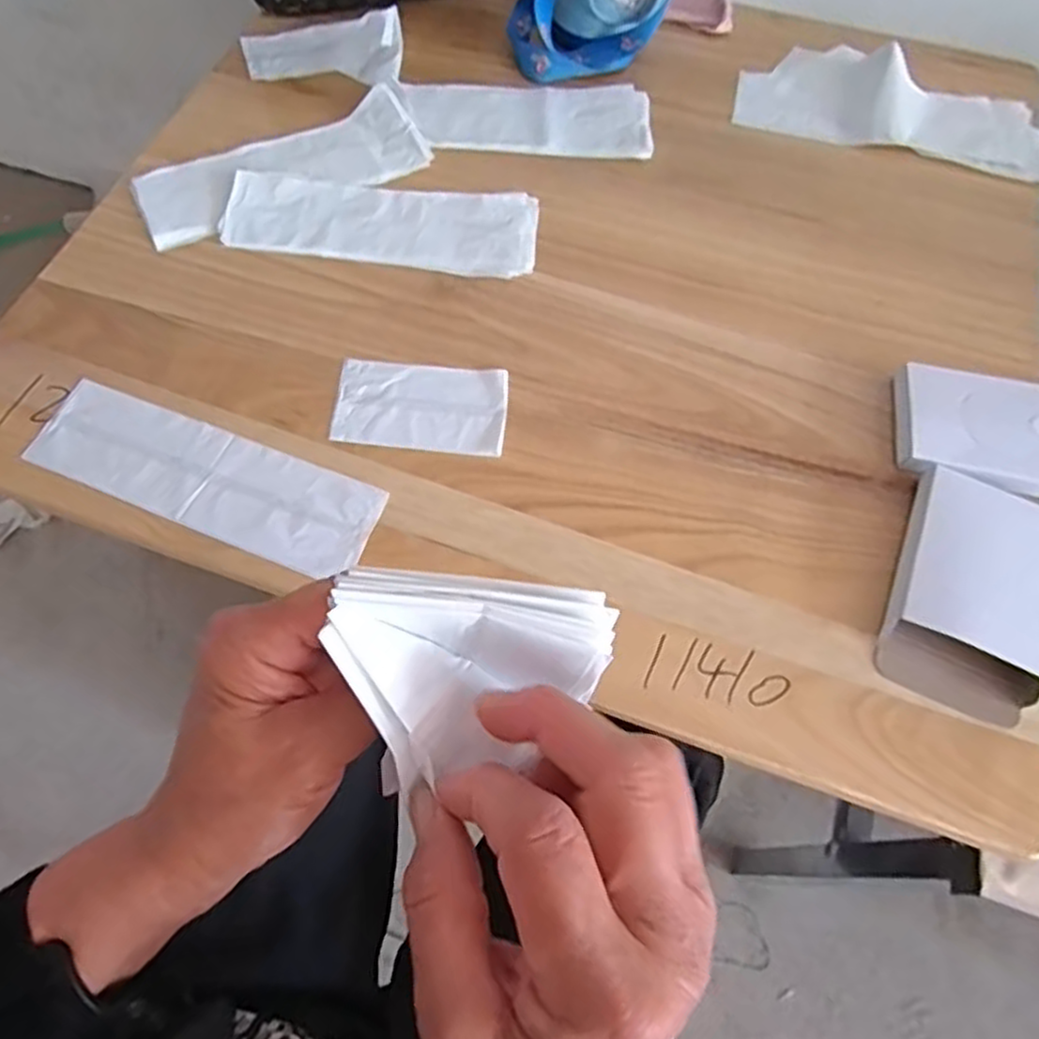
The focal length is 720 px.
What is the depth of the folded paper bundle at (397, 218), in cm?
61.1
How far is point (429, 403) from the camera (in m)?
0.530
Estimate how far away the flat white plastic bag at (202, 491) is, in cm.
50.0
